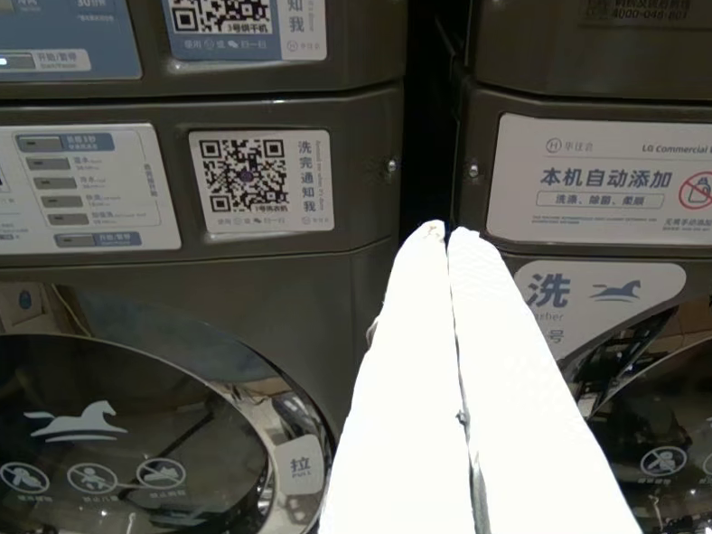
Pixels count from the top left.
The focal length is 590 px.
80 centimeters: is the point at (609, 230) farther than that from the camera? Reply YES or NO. NO
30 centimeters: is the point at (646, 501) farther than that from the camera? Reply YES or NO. YES
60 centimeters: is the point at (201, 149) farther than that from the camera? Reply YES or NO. NO
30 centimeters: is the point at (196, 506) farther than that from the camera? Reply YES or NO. YES
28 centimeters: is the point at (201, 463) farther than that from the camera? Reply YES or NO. YES
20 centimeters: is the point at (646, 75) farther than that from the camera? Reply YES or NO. YES
